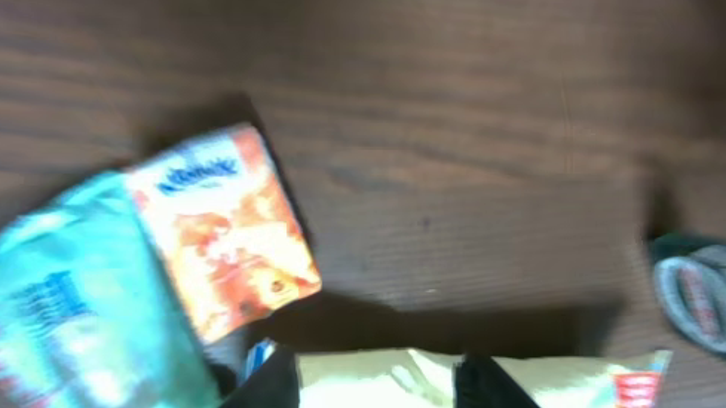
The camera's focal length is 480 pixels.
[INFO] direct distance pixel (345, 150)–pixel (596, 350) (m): 0.191
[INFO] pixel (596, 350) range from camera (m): 0.281
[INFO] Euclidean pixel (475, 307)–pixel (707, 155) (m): 0.183
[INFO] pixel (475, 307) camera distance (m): 0.256
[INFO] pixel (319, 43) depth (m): 0.224
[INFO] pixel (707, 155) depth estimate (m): 0.296
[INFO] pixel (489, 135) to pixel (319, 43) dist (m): 0.099
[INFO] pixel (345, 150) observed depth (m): 0.231
